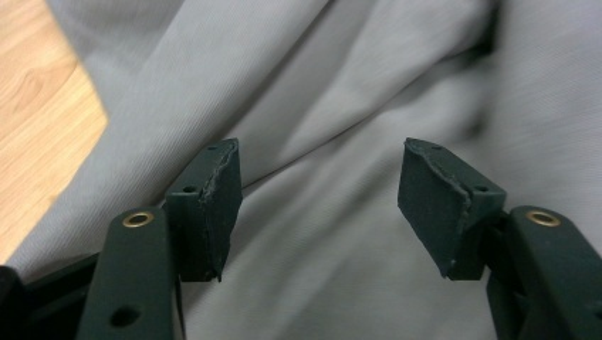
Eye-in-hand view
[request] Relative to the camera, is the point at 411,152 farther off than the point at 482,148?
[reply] no
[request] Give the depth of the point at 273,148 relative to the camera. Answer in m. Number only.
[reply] 0.149
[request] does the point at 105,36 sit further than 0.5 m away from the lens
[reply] no
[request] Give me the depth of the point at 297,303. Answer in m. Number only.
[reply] 0.126
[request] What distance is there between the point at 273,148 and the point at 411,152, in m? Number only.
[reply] 0.069
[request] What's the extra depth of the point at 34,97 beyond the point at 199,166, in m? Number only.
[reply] 0.083
